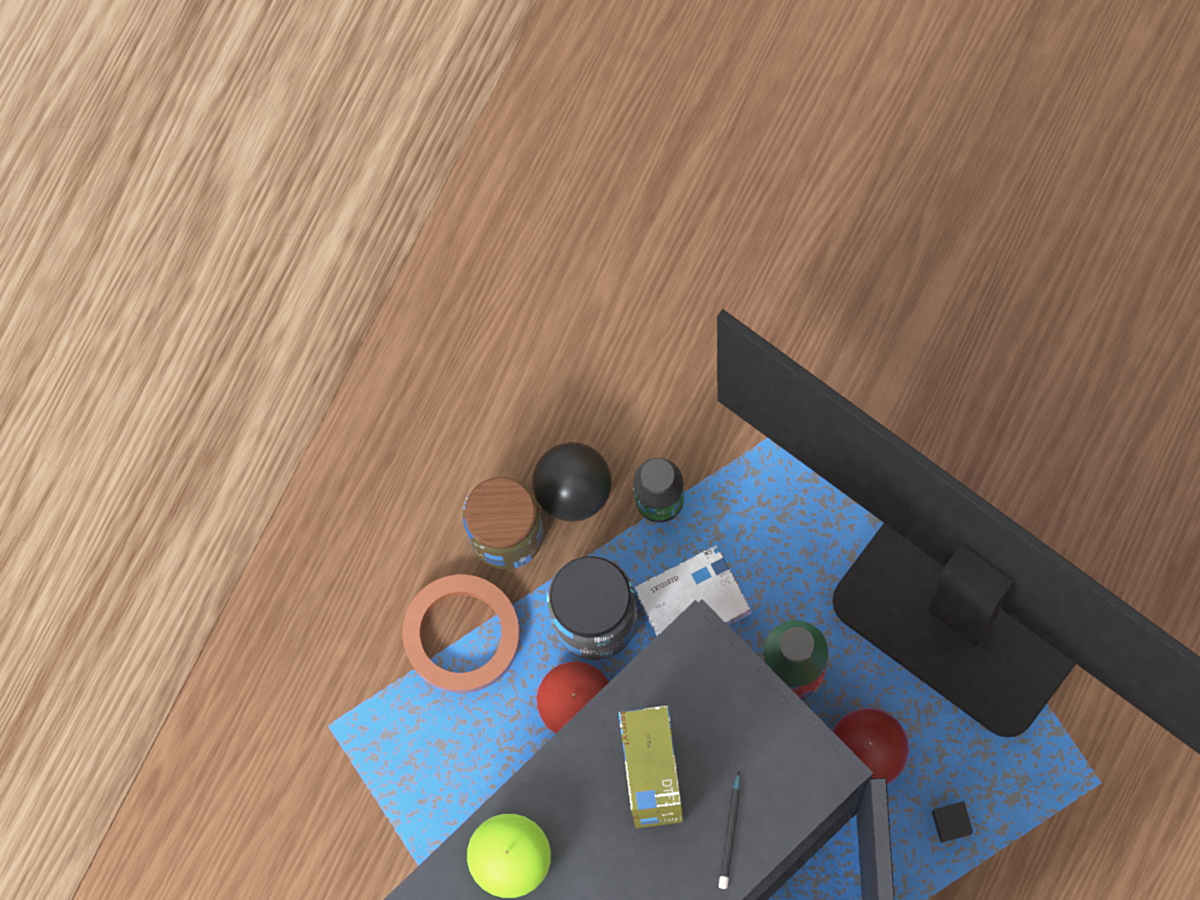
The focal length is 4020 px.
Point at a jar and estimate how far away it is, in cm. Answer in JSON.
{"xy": [503, 523], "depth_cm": 363.1}
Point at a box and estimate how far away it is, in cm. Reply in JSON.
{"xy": [650, 766], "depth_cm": 320.1}
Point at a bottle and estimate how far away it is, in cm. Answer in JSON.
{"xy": [797, 656], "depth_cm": 353.7}
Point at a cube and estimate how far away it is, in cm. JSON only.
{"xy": [952, 822], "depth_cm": 366.2}
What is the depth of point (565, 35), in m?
3.84
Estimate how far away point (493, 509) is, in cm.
363.4
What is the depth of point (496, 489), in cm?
363.7
